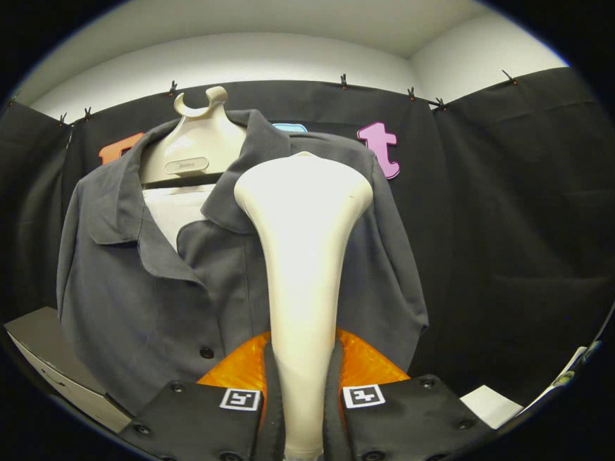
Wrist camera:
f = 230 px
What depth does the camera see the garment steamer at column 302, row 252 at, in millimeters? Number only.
117
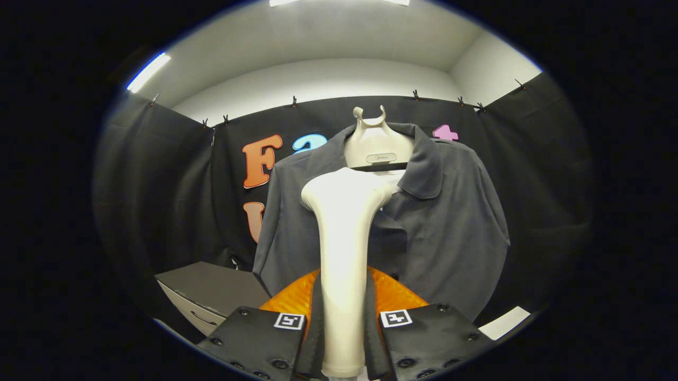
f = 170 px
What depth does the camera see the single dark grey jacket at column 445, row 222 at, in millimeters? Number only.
241
